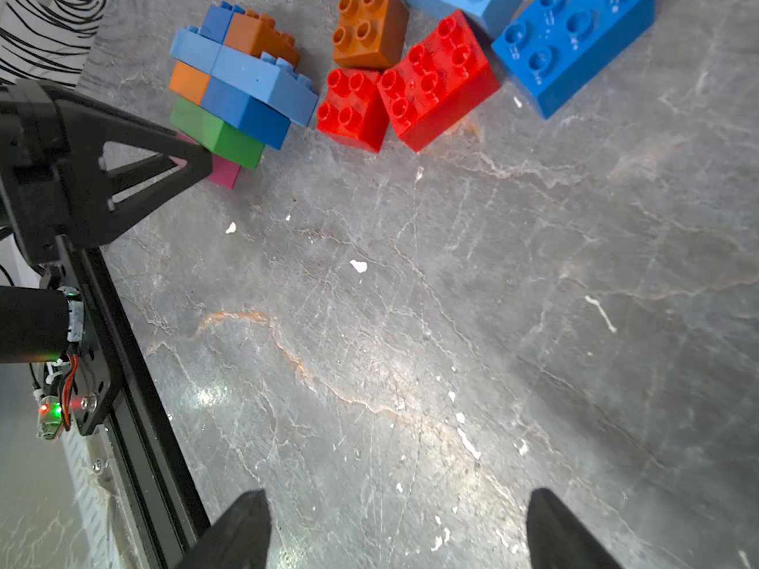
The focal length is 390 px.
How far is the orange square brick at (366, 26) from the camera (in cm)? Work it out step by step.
Real size ≈ 3.6 cm
Edges: (337, 25), (406, 28)
Size in the image = √((406 − 337)² + (28 − 25)²) = 69 px
Depth = focal length × real size / size in the image = 390 × 3.6 / 69 = 20.3 cm
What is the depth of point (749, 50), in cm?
13.0
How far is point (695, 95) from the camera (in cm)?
13.7
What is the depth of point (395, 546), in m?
0.18
